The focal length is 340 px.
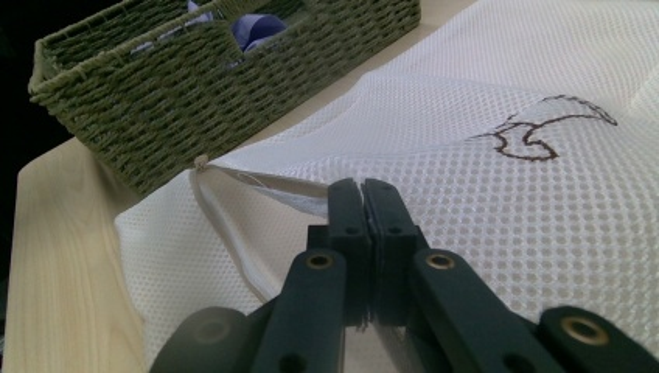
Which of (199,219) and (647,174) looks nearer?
(647,174)

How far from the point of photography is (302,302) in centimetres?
5.8

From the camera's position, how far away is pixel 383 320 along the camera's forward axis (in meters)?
0.08

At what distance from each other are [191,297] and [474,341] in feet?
0.65

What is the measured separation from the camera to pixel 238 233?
0.23m

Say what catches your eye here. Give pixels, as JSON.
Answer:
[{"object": "mesh bag", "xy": [484, 204]}]

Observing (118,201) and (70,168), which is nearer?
(118,201)

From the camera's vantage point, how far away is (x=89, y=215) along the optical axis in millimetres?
326

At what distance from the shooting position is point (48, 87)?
9.31 inches

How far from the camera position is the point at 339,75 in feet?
1.22

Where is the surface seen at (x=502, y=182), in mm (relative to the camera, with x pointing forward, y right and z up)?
(159, 82, 2)

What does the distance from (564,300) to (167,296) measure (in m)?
0.21

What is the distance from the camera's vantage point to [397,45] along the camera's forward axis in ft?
1.28

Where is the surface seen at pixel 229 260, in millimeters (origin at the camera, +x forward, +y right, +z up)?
(223, -66, -49)

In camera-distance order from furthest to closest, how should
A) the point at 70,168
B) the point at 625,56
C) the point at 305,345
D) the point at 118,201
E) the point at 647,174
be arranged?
the point at 70,168, the point at 118,201, the point at 625,56, the point at 647,174, the point at 305,345

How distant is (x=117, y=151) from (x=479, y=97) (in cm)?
29.5

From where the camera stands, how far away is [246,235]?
23.0 centimetres

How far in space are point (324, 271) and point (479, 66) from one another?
302 millimetres
